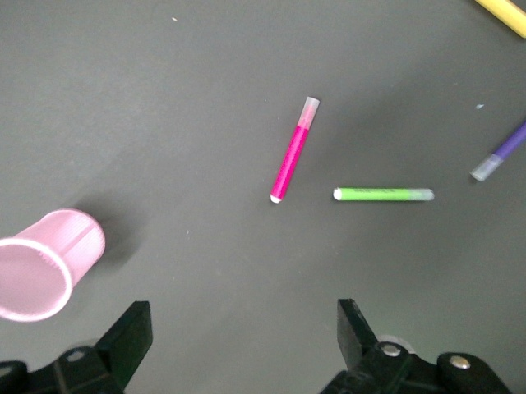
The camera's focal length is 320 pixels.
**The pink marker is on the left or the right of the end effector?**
Right.

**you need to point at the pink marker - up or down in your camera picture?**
Up.

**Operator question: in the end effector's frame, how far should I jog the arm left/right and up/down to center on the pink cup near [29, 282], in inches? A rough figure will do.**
Left 10 in and down 2 in.

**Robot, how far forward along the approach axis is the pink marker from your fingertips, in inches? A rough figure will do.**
Around 9 in.

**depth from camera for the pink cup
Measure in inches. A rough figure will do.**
Around 14 in.

